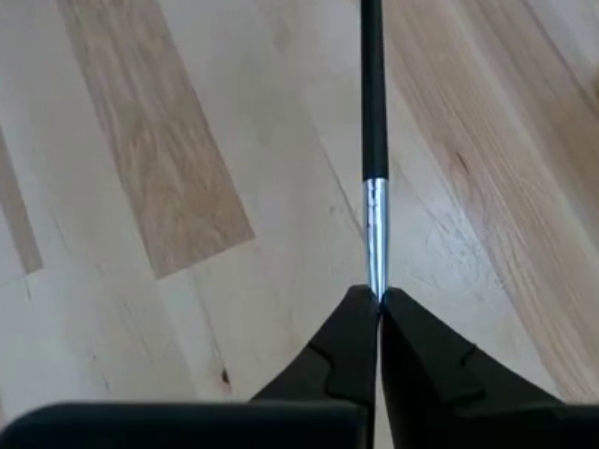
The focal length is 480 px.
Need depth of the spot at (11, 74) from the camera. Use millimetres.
239 mm
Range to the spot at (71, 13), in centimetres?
24.3 cm
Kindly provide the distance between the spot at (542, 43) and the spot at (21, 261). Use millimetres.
258 mm
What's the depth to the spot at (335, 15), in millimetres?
231 mm
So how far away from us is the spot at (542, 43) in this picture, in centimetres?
21.8 cm
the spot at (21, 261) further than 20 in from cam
no
